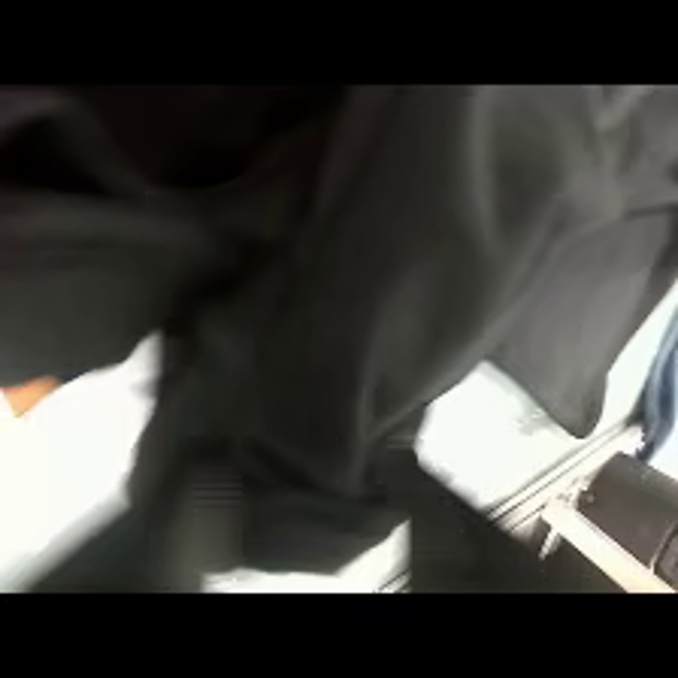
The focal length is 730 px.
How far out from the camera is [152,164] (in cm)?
17.5

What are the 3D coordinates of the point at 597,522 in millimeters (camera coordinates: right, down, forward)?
(230, 140, 595)

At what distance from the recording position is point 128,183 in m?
0.170

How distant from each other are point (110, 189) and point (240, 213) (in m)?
0.040

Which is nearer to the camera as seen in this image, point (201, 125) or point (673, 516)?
point (201, 125)

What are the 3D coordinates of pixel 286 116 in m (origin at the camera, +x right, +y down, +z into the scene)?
(-0.008, -0.064, 0.198)

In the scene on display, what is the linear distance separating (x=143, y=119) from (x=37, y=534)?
11.3 centimetres

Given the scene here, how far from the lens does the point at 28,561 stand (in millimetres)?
197

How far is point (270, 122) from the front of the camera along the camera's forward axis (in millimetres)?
196

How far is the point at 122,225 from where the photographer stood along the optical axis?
0.172m

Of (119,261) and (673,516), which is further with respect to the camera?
(673,516)

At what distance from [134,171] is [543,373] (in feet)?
1.015

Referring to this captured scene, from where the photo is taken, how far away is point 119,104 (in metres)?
0.162

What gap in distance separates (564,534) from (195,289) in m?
0.434

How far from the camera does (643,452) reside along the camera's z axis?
696 mm

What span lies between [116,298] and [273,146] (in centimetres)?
6.1

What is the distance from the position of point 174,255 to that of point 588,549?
1.442 feet

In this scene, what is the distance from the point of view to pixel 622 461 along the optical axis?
0.625 metres

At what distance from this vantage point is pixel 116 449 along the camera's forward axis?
20.5 centimetres

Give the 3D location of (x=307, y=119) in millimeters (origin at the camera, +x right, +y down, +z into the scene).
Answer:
(-2, -65, 203)

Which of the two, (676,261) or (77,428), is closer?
(77,428)
